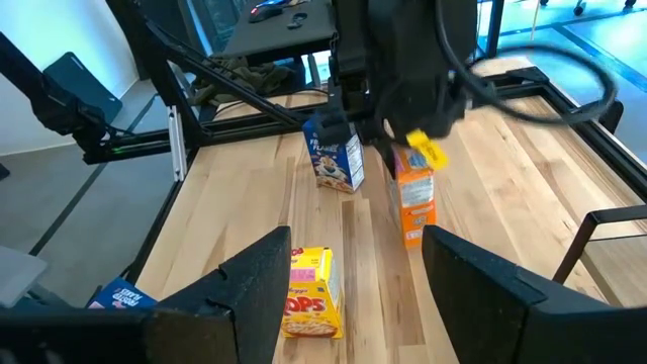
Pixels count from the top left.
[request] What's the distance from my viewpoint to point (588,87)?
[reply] 2.102m
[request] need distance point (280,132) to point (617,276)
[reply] 0.606m
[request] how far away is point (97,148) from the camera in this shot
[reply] 0.759m
